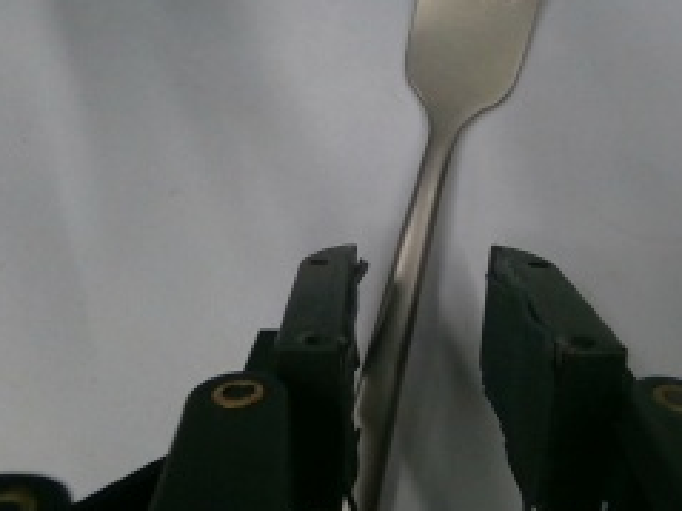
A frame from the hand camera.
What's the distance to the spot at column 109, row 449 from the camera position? Approximately 12.2 cm.
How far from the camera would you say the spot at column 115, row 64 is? Approximately 13.3 cm.
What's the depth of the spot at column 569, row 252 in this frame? Approximately 11.8 cm.
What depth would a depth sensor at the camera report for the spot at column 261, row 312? Approximately 12.3 cm.
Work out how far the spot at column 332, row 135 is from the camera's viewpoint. Approximately 12.6 cm.
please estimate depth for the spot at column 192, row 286 Approximately 12.5 cm.
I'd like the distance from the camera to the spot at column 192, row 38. Approximately 13.1 cm.
